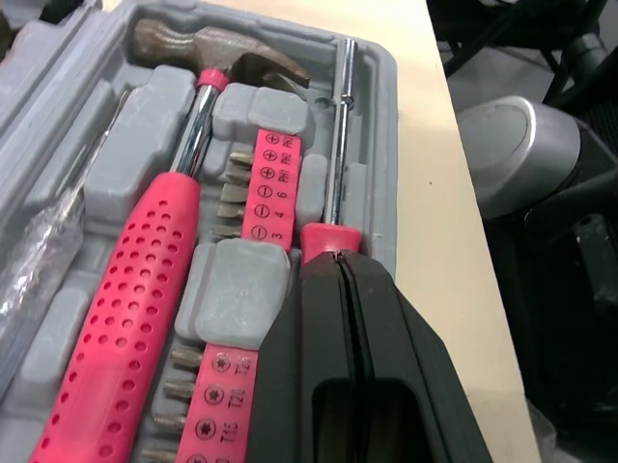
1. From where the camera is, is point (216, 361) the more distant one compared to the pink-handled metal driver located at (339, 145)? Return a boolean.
false
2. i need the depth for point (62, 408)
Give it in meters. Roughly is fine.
about 0.09 m
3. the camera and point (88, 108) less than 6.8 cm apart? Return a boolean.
false
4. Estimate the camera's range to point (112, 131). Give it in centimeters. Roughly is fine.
about 12 cm
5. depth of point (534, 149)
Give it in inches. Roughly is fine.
about 10 in
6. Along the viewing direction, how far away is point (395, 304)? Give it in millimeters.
about 69 mm
